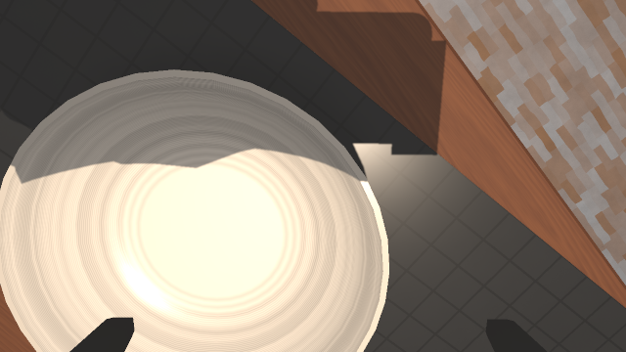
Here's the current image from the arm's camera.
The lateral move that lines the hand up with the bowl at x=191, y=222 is 68 mm left.
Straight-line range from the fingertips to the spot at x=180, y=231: 158 mm.
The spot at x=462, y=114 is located 165 mm from the end effector's fingertips.
